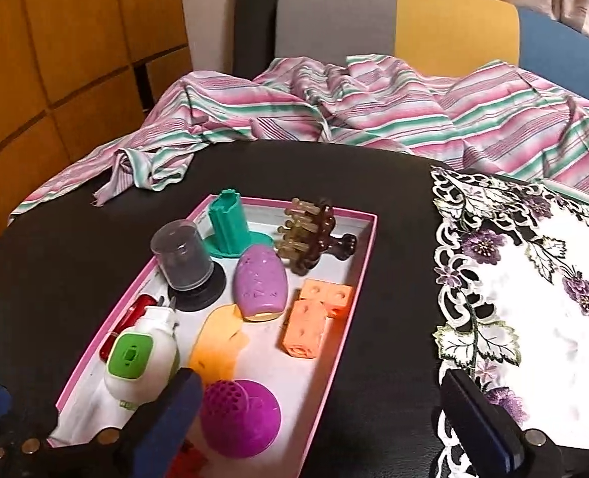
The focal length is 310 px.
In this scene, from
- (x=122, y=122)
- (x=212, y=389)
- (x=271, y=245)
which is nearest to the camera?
(x=212, y=389)

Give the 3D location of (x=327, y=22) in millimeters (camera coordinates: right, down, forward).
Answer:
(85, -685, 799)

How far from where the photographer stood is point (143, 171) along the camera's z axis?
0.447 m

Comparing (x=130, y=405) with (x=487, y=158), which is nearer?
(x=130, y=405)

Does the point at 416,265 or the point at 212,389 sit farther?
the point at 416,265

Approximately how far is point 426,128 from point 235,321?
55.0 centimetres

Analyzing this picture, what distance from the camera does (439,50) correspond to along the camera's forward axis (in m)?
0.724

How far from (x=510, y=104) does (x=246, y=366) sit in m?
0.760

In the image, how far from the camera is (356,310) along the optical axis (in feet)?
0.804

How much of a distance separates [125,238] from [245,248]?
0.183m

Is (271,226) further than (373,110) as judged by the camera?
No

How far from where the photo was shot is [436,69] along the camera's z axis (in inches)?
29.91

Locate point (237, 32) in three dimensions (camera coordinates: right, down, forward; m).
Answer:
(-0.226, -0.785, 0.970)

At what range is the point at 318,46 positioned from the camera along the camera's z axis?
849 millimetres

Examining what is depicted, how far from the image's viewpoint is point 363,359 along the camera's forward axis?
21.2 centimetres

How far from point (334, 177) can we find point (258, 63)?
0.839m

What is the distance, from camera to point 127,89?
91.8cm

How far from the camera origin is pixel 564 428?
13.5cm

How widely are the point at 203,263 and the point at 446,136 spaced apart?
0.547m

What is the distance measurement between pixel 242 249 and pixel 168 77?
44.92 inches

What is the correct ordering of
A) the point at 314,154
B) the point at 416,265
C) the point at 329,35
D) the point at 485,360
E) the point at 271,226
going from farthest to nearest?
the point at 329,35 > the point at 314,154 > the point at 271,226 > the point at 416,265 > the point at 485,360

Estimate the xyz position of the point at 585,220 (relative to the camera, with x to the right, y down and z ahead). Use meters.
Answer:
(0.437, -0.050, 0.319)

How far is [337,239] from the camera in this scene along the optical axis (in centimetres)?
28.1
